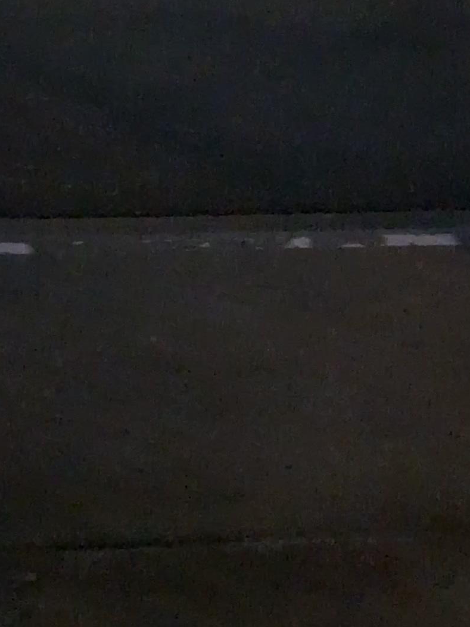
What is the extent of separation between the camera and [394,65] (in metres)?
3.62

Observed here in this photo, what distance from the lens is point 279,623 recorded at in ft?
5.03

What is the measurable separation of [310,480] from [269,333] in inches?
16.7

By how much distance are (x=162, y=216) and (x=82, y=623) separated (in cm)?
135

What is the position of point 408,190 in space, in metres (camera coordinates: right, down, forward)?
(0.53, -0.38, 2.85)

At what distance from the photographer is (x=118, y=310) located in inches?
85.0

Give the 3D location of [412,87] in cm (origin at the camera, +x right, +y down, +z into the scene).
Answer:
(66, -84, 346)

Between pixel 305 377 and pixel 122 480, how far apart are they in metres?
0.45

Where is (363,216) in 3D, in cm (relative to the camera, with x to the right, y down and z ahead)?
(35, -26, 253)

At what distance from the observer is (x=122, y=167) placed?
2.97 m

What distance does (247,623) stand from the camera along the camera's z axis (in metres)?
1.53

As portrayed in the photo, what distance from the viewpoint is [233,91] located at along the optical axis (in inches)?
134

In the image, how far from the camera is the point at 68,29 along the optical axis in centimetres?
384

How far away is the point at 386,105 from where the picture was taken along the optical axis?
334 centimetres

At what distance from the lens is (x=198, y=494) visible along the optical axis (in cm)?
174

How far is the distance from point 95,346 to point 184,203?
2.86 ft
